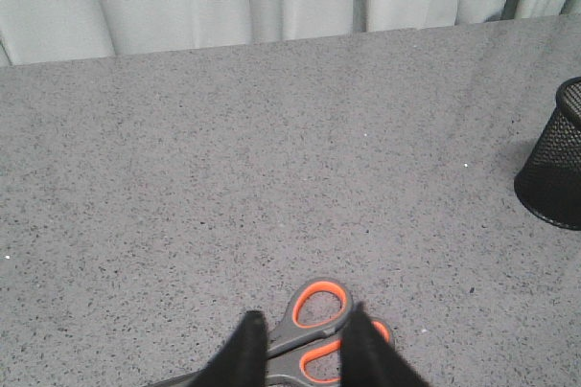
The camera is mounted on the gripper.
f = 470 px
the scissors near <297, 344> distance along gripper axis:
6.2 inches
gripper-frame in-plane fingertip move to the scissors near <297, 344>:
left 0.1 inches and down 4.6 inches
